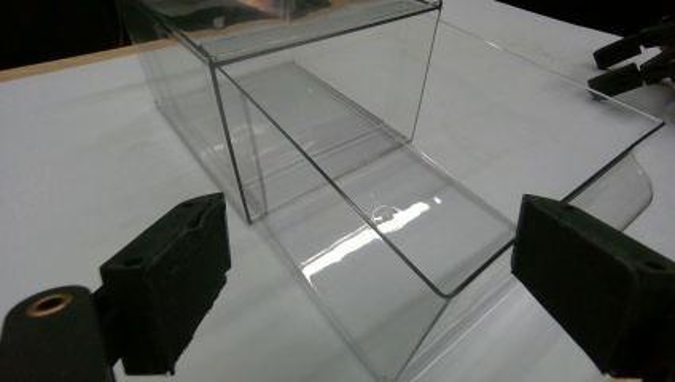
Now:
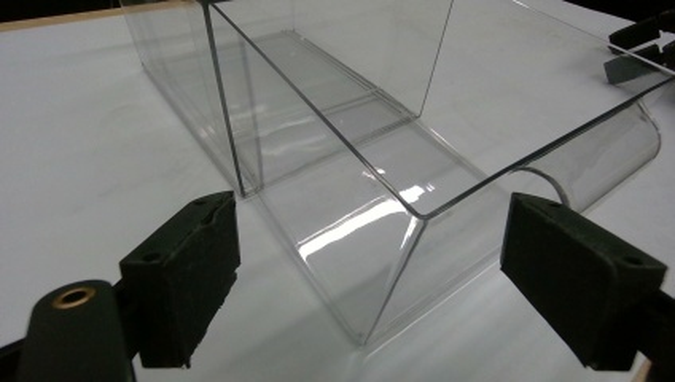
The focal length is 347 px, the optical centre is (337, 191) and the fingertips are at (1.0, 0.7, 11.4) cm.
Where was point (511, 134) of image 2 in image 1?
[498, 155]
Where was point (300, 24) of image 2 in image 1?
[298, 57]
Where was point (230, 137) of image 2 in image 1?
[234, 165]
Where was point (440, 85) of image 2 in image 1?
[429, 107]
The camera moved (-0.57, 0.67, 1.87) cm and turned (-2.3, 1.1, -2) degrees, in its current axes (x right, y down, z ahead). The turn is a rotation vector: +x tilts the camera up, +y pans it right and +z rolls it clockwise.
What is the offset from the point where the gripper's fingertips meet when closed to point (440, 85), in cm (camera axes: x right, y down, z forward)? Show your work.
In image 1: (429, 107)
Lens distortion: small
Without the rotation = (429, 107) rotated by (2.3, -1.1, 2) degrees = (426, 96)
Shift in x = 426 - 440 = -14 px
Pixels from centre = 426 - 337 = 89 px
Depth = (focal length · move right - pixels from centre · move ahead) / shift = (347 · (-0.57) - 89 · 1.87) / (-14) = (-197.79 - 166.43) / (-14) = -364.22 / (-14) = 26.0 cm
Right of the camera = (x - centre x) · depth / focal length = (440 - 337) · 26.0 / 347 = 7.7 cm
Down from the camera = (y - centre y) · depth / focal length = (85 - 191) · 26.0 / 347 = -7.9 cm
Offset = (right, down, depth) - fingertips = (7.7, -7.9, 26.0) - (1.0, 0.7, 11.4) = (6.7, -8.6, 14.6) cm
Between the fingers? no
